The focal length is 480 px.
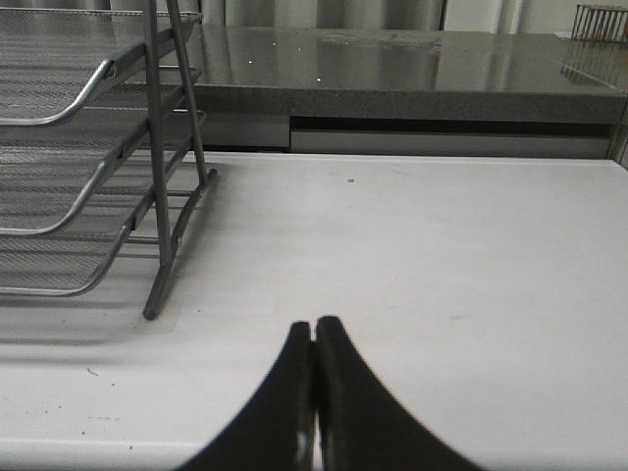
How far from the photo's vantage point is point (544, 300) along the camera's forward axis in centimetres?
41.3

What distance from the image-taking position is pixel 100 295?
0.40 meters

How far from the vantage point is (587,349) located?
1.190 feet

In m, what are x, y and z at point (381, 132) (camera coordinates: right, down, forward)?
(0.099, -0.129, 0.681)

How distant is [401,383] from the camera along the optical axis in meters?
0.33

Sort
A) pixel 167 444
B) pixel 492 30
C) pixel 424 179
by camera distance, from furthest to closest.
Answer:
pixel 492 30 → pixel 424 179 → pixel 167 444

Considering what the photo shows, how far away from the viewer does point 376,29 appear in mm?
1154

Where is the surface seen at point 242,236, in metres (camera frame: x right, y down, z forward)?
(-0.069, 0.013, 0.492)

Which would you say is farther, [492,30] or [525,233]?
[492,30]

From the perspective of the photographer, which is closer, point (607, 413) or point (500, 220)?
point (607, 413)

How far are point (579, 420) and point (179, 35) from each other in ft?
1.42

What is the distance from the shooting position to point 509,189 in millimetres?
607

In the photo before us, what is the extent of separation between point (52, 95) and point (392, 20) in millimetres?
983

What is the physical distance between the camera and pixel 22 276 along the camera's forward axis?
0.41 m

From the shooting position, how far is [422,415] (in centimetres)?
30.7

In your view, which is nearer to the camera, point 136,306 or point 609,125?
point 136,306

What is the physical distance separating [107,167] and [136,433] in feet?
0.55

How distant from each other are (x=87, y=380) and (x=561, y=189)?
0.56 m

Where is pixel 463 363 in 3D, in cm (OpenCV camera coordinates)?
(10.9, 9.9, 34.7)

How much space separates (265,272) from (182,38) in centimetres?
22.7

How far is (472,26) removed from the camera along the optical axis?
1.16 meters

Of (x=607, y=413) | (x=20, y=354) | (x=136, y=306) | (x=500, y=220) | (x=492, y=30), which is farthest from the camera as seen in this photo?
(x=492, y=30)

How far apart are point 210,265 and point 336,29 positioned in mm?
854
